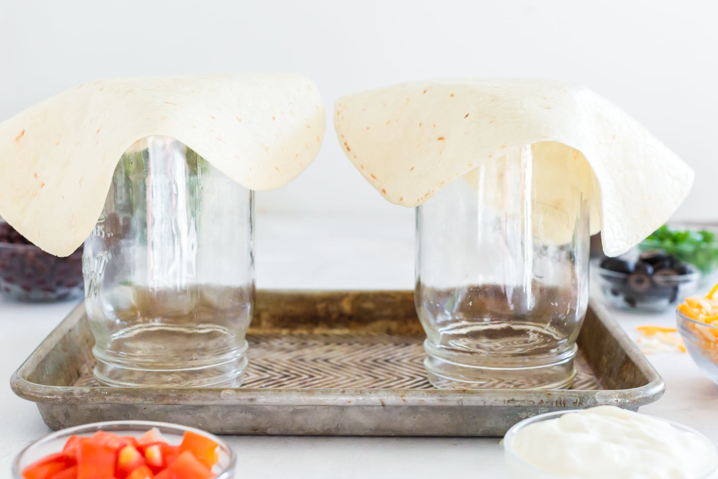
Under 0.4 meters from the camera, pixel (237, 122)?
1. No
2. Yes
1. No
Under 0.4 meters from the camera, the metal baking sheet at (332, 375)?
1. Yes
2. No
2. No
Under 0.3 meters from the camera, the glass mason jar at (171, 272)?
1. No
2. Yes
1. No
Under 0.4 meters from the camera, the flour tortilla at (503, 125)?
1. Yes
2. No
2. No
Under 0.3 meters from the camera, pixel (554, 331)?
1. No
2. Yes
1. No
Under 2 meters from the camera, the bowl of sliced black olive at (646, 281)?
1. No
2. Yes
2. Yes
